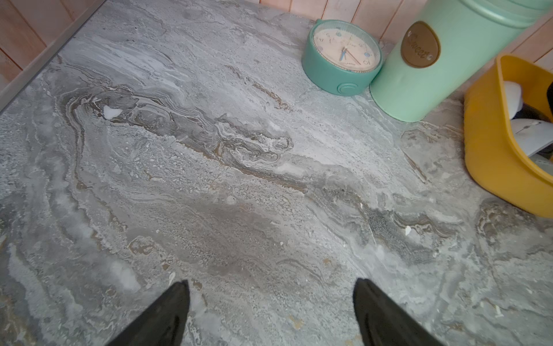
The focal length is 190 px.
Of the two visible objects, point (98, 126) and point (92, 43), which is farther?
point (92, 43)

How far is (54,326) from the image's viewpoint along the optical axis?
5.99 inches

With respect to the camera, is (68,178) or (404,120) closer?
(68,178)

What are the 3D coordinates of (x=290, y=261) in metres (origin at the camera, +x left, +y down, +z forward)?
(-0.019, 0.081, 0.198)

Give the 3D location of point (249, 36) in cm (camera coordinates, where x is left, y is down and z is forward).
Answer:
(3.8, -22.1, 32.6)

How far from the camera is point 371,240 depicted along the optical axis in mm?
220

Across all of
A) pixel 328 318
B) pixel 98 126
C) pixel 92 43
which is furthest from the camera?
pixel 92 43

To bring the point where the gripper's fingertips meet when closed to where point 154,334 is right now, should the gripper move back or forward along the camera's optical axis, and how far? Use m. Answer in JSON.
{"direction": "back", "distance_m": 0.028}

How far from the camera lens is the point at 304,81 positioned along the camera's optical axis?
0.30 meters

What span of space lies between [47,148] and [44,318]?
154 millimetres

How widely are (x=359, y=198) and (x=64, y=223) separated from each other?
307 mm

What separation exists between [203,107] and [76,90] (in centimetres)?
15.2

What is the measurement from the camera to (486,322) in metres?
0.20

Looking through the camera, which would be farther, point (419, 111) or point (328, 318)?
point (419, 111)

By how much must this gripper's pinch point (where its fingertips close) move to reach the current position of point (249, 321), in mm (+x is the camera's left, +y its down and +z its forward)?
(20, 70, 78)

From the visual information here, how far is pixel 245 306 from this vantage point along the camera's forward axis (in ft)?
0.58

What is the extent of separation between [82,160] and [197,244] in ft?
0.49

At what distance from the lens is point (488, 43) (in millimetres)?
203

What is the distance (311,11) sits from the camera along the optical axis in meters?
0.40

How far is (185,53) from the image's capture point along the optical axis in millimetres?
289

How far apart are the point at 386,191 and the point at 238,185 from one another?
18.8cm

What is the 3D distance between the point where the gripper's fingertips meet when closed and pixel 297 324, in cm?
11.5

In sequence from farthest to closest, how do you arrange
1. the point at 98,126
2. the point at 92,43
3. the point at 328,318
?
1. the point at 92,43
2. the point at 98,126
3. the point at 328,318

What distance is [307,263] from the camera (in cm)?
20.0

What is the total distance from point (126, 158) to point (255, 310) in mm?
200

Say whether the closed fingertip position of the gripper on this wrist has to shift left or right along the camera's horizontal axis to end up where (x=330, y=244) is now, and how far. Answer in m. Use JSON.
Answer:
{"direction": "right", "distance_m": 0.064}

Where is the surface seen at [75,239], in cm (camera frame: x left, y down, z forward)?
(17.9, 5.3, 17.7)
